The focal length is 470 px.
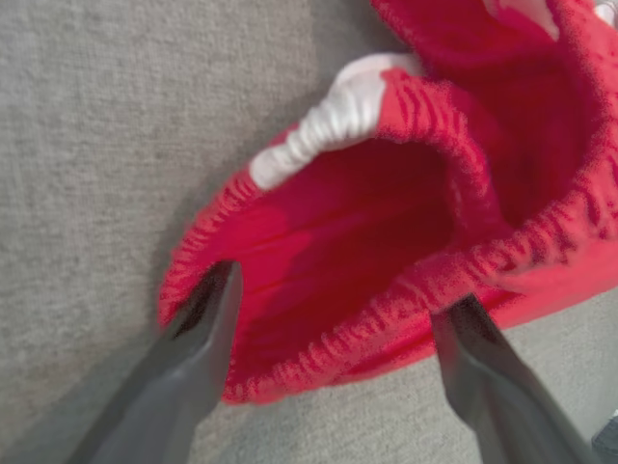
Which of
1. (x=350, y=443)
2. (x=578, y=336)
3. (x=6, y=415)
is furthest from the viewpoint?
(x=578, y=336)

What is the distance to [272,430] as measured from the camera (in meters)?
0.105

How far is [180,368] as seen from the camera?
0.073 m

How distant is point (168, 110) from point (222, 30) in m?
0.023

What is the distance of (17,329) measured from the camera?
0.073m

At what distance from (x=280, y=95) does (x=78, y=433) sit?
0.081 m

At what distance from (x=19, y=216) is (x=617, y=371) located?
33.8 cm

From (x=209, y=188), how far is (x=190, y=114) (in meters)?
0.015

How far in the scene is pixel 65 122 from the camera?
8.0 centimetres

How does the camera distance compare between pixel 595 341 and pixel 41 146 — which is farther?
pixel 595 341

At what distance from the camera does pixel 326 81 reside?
0.397ft

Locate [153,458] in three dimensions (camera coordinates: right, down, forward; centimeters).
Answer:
(-2.2, 3.2, 6.4)

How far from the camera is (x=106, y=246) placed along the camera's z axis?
0.083m

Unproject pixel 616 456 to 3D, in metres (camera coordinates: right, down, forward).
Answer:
(0.593, 0.432, 0.862)

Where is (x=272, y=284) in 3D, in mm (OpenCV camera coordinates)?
(-8, 12, 105)

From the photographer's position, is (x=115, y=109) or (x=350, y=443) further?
(x=350, y=443)

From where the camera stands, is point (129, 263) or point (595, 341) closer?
point (129, 263)

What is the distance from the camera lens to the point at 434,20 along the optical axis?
120mm

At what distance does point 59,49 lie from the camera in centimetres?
8.1

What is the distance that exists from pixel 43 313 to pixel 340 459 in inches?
3.18

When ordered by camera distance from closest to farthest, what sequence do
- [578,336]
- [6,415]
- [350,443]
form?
[6,415]
[350,443]
[578,336]

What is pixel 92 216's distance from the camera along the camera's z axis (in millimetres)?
82
